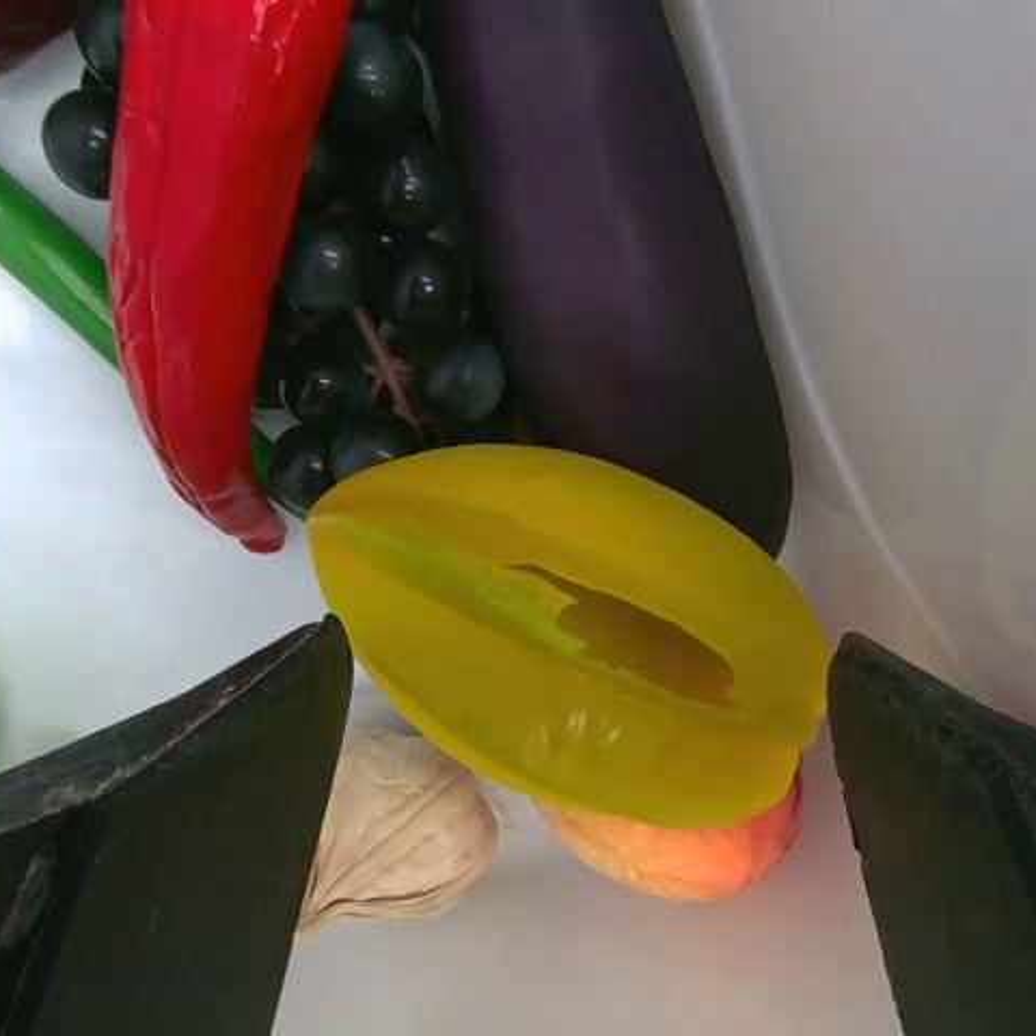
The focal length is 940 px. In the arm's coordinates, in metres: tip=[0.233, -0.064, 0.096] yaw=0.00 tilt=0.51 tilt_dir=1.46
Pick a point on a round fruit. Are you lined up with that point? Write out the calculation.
Round fruit: at (83, 117)
Spot straight below the gripper: (583, 644)
Gap right in the picture ≈ -0.084 m
Gap up in the picture ≈ 0.080 m
Picture right, in the arm's axes = (cos(yaw), sin(yaw)) = (cos(0.00), sin(0.00)) = (1.000, 0.000)
Picture up, in the arm's axes = (-sin(yaw), cos(yaw)) = (0.000, 1.000)
Move = gap right × picture right + gap up × picture up = -0.084 × (1.000, 0.000) + 0.080 × (0.000, 1.000) = (-0.084, 0.080) m
Goal = tip + move = (0.233, -0.064) + (-0.084, 0.080) = (0.149, 0.016) m
Distance to move = √((-0.084)² + 0.080²) = 0.116 m
Lined up (within 0.02 m)? 0.116 ≥ 0.02, so no
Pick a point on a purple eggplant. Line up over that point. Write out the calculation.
Purple eggplant: at (616, 296)
Spot straight below the gripper: (583, 644)
Gap right in the picture ≈ 0.008 m
Gap up in the picture ≈ 0.050 m
Picture right, in the arm's axes = (cos(yaw), sin(yaw)) = (cos(0.00), sin(0.00)) = (1.000, 0.000)
Picture up, in the arm's axes = (-sin(yaw), cos(yaw)) = (0.000, 1.000)
Move = gap right × picture right + gap up × picture up = 0.008 × (1.000, 0.000) + 0.050 × (0.000, 1.000) = (0.008, 0.050) m
Goal = tip + move = (0.233, -0.064) + (0.008, 0.050) = (0.241, -0.014) m
Distance to move = √(0.008² + 0.050²) = 0.051 m
Lined up before moving (within 0.02 m)? 0.051 ≥ 0.02, so no
